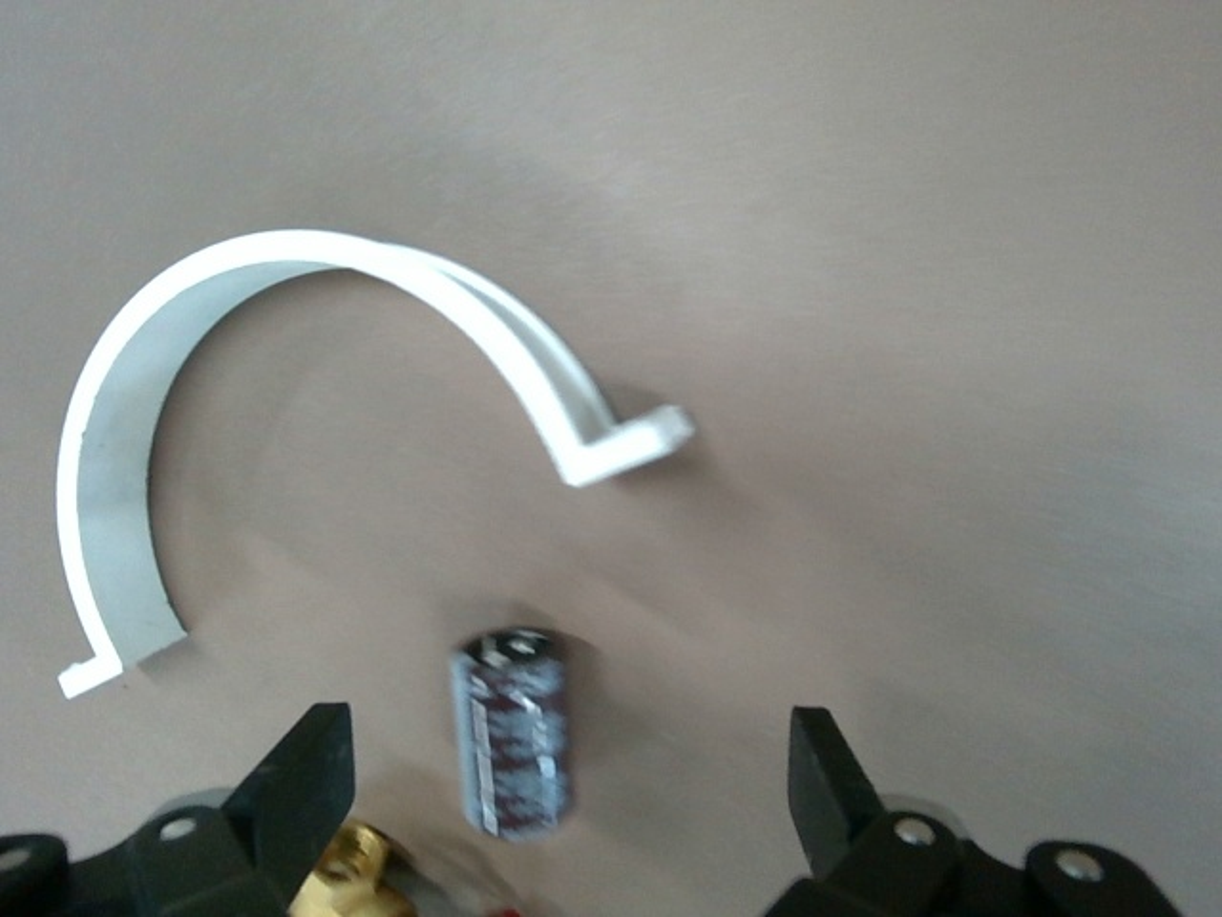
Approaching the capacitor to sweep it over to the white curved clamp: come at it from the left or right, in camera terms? right
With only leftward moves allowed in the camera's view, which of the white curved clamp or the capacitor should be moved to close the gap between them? the capacitor
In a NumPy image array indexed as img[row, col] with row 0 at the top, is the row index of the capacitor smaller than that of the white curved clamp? no
